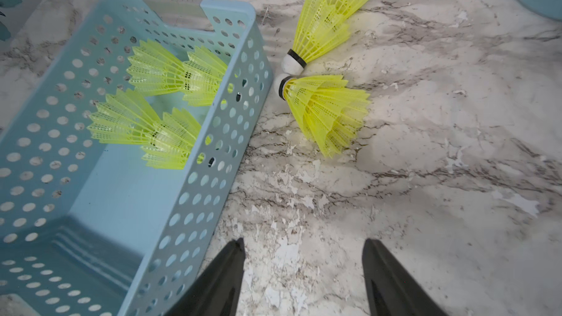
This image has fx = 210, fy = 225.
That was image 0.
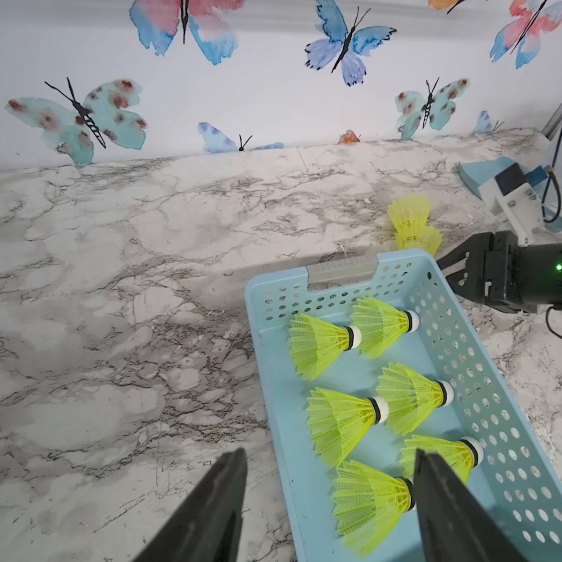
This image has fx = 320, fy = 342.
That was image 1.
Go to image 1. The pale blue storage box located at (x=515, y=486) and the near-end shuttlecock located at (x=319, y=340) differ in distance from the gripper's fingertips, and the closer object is the near-end shuttlecock.
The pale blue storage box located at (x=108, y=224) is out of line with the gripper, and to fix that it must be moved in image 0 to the right.
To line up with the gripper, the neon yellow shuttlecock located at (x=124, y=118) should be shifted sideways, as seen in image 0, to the right.
